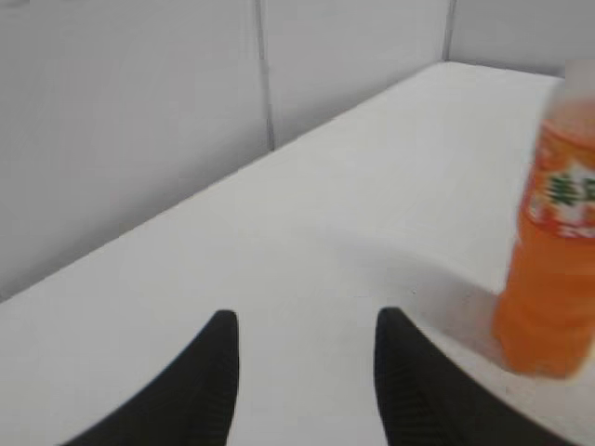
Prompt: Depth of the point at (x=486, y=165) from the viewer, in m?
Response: around 0.511 m

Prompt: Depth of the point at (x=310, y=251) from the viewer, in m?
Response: around 0.409 m

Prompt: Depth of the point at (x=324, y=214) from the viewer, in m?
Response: around 0.458 m

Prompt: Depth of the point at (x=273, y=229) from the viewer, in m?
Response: around 0.441 m

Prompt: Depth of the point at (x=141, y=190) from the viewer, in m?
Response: around 0.495 m

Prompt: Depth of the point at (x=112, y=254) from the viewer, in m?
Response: around 0.432 m

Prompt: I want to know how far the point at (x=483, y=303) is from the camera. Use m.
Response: around 0.341 m

